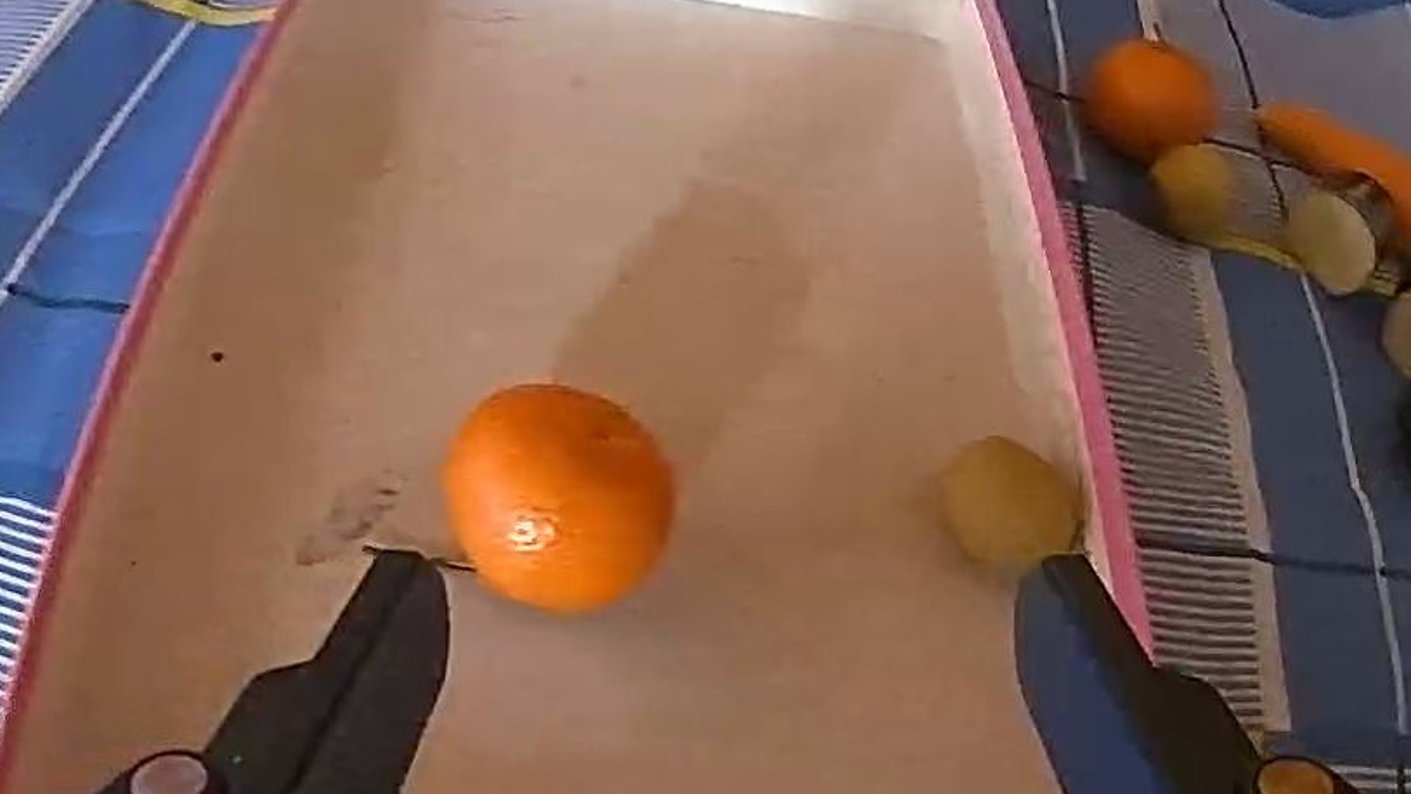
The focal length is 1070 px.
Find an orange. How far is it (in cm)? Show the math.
Pixel: (560, 496)
Edges: (442, 468), (671, 531)
Size in the image = √((671 - 442)² + (531 - 468)²) = 238 px
Real size ≈ 3.9 cm
Distance = focal length · real size / size in the image = 1070 · 3.9 / 238 = 17.5 cm
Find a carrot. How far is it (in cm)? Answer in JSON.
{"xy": [1392, 172], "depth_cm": 29.9}
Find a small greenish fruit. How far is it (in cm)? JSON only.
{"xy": [1198, 189], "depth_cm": 27.6}
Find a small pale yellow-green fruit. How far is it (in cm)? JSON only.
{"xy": [1007, 505], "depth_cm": 19.3}
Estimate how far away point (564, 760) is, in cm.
16.9
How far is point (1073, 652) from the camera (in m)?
0.096
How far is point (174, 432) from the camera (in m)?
0.188
